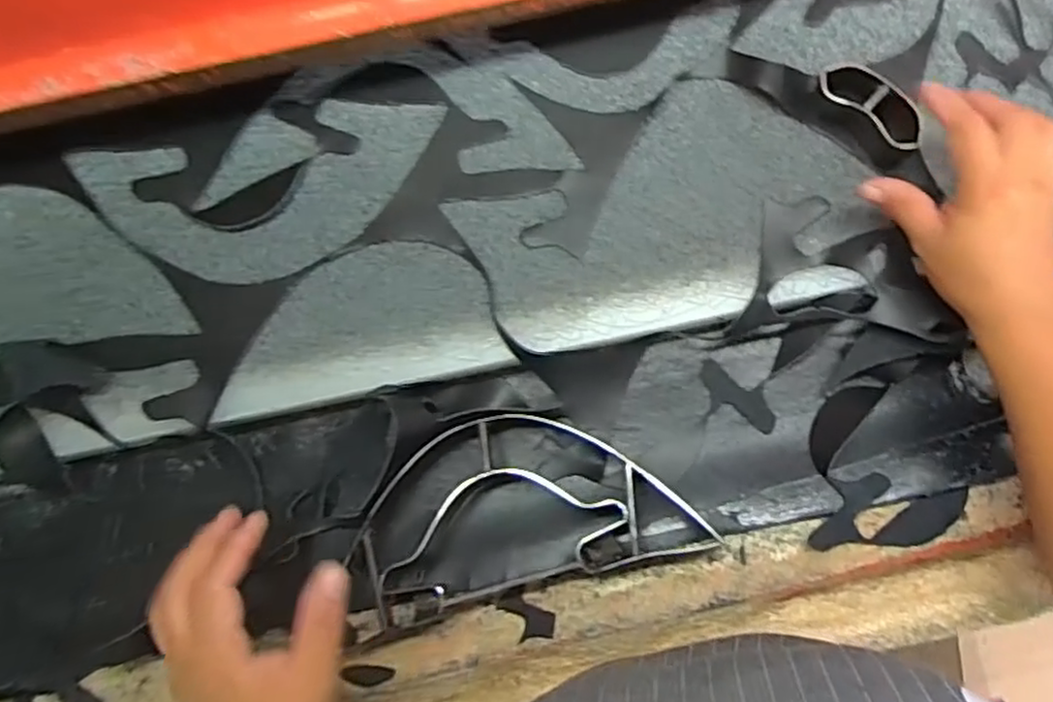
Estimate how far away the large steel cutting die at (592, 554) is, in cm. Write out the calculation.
Edge pixels: (366, 643), (726, 544)
Physical span ~ 24.8 cm
Apparent span = sqrt((726 - 366)**2 + (643 - 544)**2) = 373 px
Focal length ~ 700 px
Depth = focal length * physical span / apparent span = 700 * 24.8 / 373 = 46.5 cm
